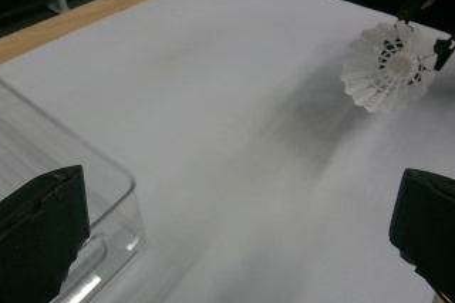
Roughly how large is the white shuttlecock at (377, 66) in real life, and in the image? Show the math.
Actual size ≈ 6.8 cm
Opposite edges: (344, 66), (432, 66)
Size in the image = 432 − 344 = 88 px
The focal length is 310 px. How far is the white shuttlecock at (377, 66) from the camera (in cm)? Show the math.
Depth = focal length × actual size ÷ size in the image = 310 × 6.8 ÷ 88 = 24.0 cm
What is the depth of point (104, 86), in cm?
35.9
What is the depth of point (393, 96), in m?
0.253
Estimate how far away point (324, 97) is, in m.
0.368
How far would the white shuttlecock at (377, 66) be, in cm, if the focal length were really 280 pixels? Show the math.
Depth = focal length × actual size ÷ size in the image = 280 × 6.8 ÷ 88 = 21.6 cm
